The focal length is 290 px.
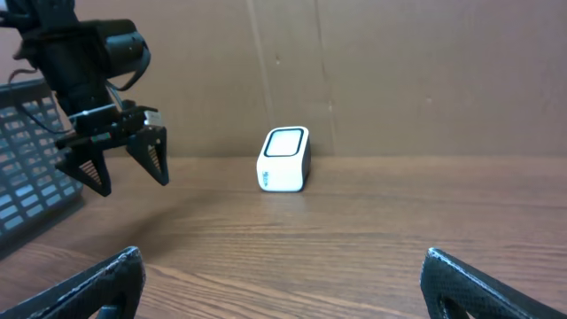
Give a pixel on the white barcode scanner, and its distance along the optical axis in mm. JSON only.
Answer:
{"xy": [284, 159], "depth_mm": 532}

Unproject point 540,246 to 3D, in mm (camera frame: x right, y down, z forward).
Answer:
(301, 102, 330)

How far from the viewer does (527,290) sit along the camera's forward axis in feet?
0.933

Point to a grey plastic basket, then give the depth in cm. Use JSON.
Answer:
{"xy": [27, 195], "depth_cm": 52.1}

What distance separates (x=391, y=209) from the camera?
0.443m

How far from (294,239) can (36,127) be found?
1.701 ft

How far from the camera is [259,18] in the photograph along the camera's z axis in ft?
1.963

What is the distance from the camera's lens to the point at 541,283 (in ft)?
0.947

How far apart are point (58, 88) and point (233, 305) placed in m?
0.331

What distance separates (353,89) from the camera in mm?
587

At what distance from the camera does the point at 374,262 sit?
0.352 m

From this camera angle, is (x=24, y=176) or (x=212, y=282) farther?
(x=24, y=176)

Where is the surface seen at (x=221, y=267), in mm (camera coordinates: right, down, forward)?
(-80, 148, 390)

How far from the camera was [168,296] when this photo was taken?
358 millimetres

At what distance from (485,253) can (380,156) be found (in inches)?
12.05

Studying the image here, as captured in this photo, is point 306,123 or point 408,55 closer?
point 408,55

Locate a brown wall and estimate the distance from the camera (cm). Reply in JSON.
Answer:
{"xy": [400, 71], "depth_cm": 54.2}

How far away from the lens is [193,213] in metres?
0.534

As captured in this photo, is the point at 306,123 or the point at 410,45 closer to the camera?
the point at 410,45

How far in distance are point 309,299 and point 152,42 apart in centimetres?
69.9
